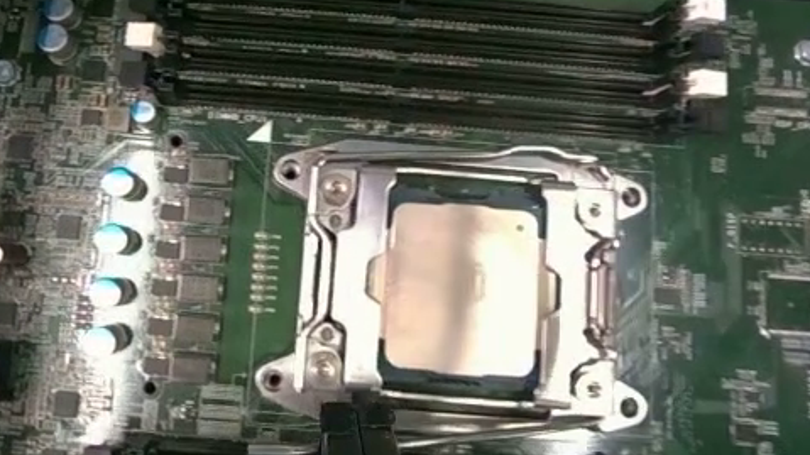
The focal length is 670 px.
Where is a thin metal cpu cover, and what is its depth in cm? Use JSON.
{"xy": [599, 271], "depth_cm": 17.6}
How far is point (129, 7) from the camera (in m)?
0.19
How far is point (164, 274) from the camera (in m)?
0.18
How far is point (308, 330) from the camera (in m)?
0.17
